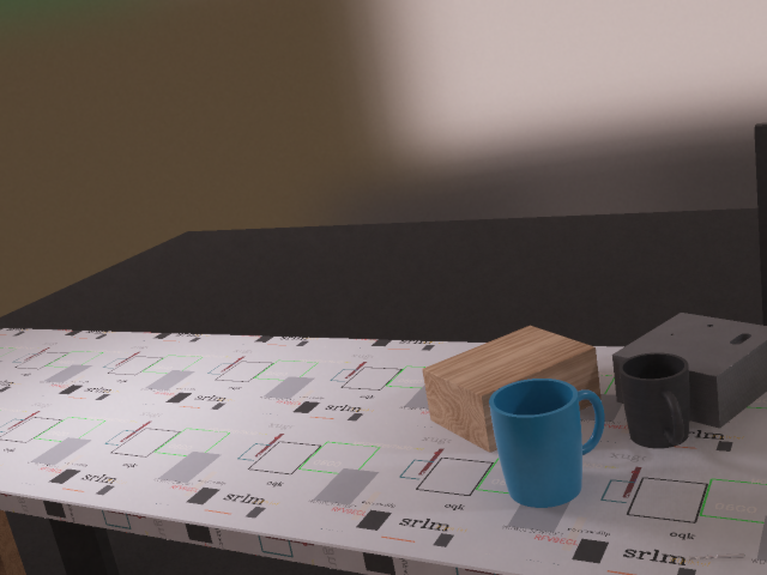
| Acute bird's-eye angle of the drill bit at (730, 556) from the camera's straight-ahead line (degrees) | 78 |
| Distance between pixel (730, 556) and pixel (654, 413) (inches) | 8.0 |
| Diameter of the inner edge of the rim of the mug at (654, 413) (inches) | 2.5 |
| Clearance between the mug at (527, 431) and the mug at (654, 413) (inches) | 1.6 |
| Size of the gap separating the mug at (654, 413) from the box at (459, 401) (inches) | 2.9 |
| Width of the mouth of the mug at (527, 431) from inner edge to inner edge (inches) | 3.1 |
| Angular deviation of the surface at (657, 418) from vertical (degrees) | 4 |
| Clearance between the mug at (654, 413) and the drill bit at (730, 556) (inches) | 6.1 |
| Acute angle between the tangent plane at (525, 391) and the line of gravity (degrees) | 0 |
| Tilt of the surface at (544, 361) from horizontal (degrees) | 1 |
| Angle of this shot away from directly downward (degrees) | 73 |
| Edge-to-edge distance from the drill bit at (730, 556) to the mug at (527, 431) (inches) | 5.4 |
